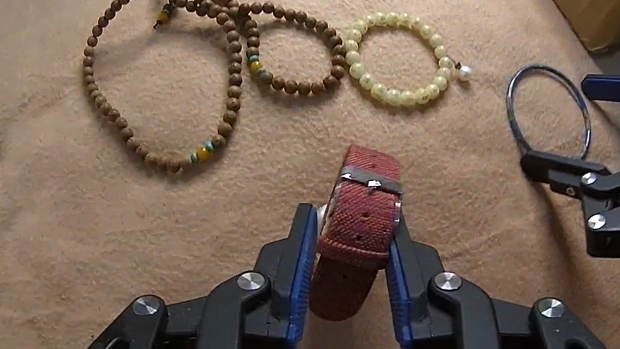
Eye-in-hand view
(1) So how far away from us is the tan blanket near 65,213 in this picture?
a. 52 cm
b. 32 cm
c. 20 cm
d. 12 cm
Solution: d. 12 cm
(2) Not the length, the width: how wide is the red watch?
a. 1 cm
b. 2 cm
c. 4 cm
d. 7 cm
Solution: b. 2 cm
(3) How far from the red watch near 362,215 is the tan blanket near 65,213?
a. 7 cm
b. 60 cm
c. 30 cm
d. 15 cm
Solution: d. 15 cm
(4) Depth of the red watch from the viewer?
a. 2 cm
b. 4 cm
c. 10 cm
d. 6 cm
Solution: c. 10 cm
